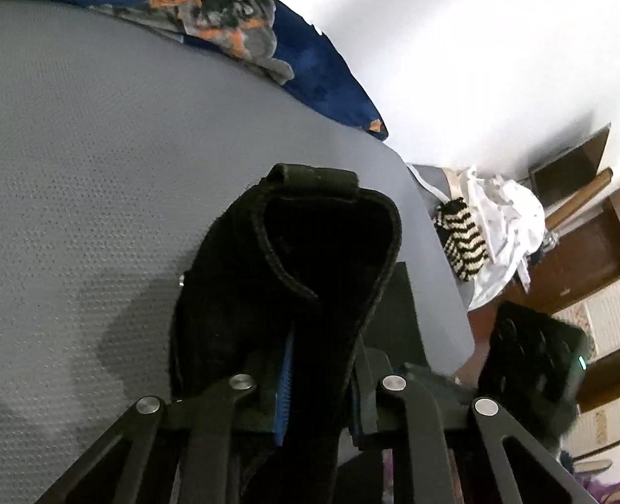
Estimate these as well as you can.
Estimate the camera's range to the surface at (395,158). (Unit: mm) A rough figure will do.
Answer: 815 millimeters or so.
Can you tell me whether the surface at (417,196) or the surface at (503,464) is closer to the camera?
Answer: The surface at (503,464) is the nearer one.
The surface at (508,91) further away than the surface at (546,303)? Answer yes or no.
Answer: No
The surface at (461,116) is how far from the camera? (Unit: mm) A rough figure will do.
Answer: Roughly 844 millimeters.
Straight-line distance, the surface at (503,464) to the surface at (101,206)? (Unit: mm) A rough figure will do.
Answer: approx 286 millimeters
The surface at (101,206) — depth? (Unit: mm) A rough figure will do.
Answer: 212 millimeters, roughly.
